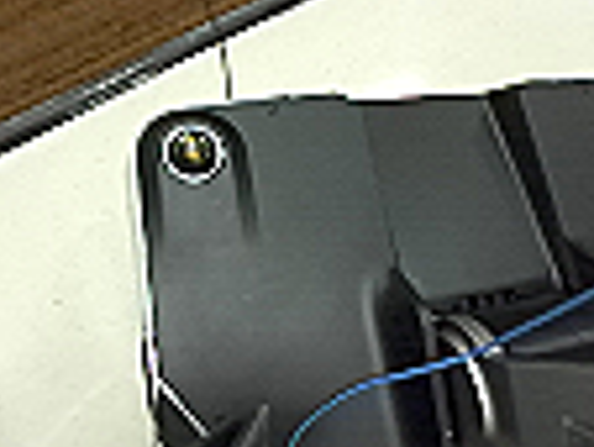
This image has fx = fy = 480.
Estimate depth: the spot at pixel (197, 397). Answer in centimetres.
38.9 centimetres
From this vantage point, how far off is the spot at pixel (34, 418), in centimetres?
65.8 centimetres
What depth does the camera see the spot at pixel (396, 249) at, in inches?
18.2 inches
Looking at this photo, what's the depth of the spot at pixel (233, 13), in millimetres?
793 millimetres
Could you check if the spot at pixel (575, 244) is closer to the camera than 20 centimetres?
Nope
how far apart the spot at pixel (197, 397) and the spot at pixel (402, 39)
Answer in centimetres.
70.4 centimetres
